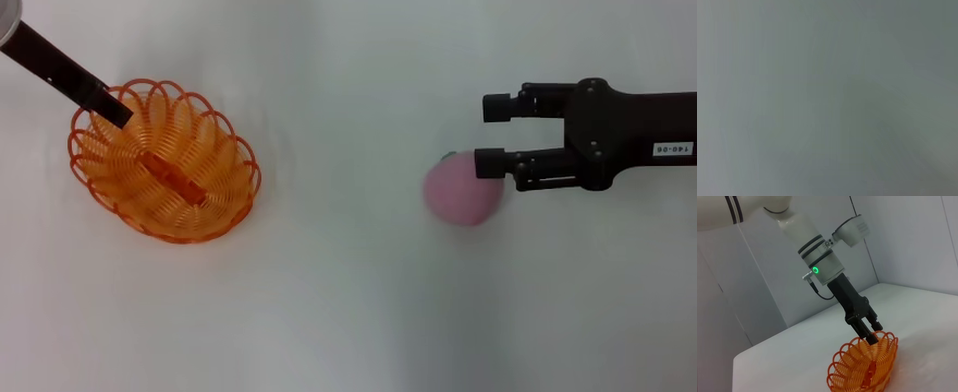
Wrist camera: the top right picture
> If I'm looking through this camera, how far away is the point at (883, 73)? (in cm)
~26.6 centimeters
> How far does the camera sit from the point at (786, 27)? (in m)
~0.271 meters
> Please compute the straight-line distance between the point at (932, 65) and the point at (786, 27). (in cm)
~8.0 centimeters
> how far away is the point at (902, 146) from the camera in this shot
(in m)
~0.252 meters
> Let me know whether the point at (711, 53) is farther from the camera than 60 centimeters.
nope
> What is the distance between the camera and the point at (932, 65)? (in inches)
~10.6 inches
